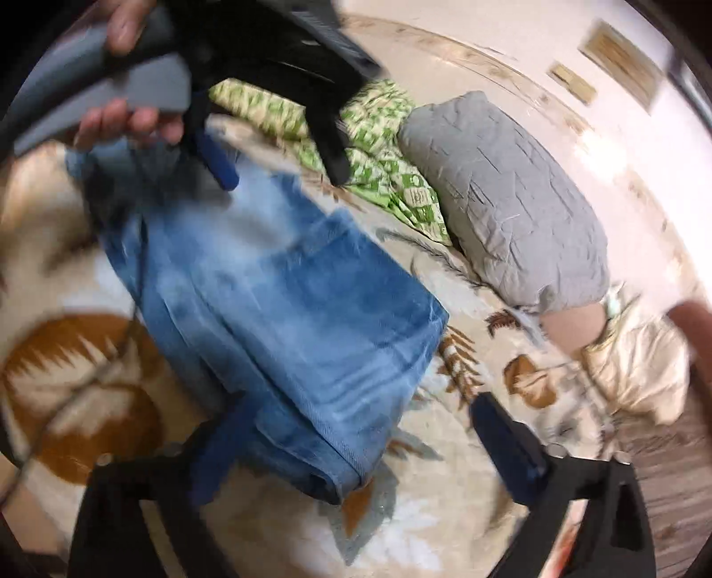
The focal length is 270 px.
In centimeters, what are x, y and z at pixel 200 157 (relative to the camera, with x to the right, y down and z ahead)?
(-12.1, -11.7, 15.6)

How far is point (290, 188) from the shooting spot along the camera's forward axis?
0.249m

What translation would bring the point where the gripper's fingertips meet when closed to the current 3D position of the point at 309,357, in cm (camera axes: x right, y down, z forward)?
(-3.1, -1.0, 3.1)

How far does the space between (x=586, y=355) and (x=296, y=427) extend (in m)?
0.689

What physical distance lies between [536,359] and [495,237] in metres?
0.219

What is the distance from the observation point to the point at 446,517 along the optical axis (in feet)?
0.468

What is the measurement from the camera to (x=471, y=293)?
41.2 cm

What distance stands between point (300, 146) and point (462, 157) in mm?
319

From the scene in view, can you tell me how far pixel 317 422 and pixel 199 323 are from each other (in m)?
0.089

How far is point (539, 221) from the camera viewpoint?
0.414 meters

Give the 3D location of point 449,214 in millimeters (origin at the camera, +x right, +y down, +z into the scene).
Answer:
(172, -190, 485)

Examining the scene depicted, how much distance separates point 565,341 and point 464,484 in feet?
1.779

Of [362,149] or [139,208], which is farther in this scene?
[362,149]

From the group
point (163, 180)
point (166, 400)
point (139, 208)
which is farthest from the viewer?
point (163, 180)

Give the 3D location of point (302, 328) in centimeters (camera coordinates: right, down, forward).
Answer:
(-3.7, 1.0, 17.2)

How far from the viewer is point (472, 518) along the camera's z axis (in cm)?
14.8

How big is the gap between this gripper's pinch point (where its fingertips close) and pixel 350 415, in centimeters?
2.8

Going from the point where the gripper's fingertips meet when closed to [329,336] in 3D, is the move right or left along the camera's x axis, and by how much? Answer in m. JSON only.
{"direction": "left", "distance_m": 0.021}

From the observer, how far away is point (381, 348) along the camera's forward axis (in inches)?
7.30

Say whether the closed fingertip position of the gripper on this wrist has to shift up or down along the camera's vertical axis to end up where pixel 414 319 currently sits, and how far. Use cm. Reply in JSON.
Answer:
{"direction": "up", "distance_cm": 3.1}

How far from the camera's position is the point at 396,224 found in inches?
18.01

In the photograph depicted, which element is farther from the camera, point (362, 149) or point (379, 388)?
point (362, 149)

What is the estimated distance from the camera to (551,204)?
0.423m

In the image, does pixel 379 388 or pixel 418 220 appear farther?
pixel 418 220

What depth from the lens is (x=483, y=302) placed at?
0.412 metres

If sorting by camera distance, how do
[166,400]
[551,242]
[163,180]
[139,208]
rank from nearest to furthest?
[166,400] → [139,208] → [163,180] → [551,242]

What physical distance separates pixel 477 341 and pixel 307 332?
0.242 metres
